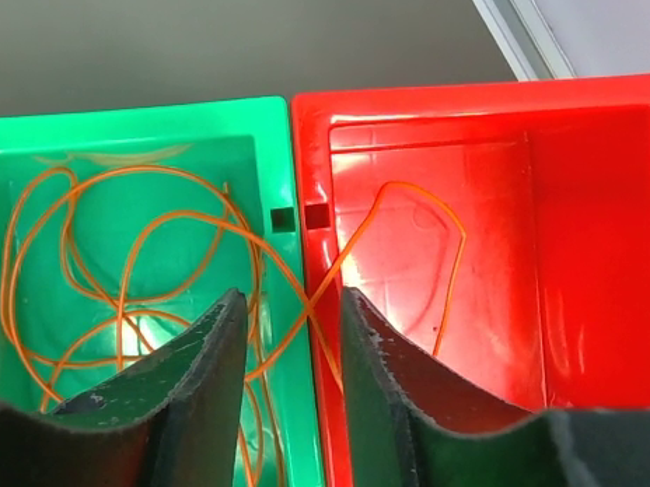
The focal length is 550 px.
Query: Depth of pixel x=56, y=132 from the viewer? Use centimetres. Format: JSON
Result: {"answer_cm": 14.5}
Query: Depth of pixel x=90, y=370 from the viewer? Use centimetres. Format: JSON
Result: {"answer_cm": 22.2}
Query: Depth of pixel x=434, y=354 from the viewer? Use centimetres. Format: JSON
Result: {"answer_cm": 24.1}
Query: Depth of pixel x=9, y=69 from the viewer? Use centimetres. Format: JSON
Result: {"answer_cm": 21.5}
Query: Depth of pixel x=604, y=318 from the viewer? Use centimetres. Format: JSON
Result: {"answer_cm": 20.5}
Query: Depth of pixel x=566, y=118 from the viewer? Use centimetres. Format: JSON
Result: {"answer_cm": 18.3}
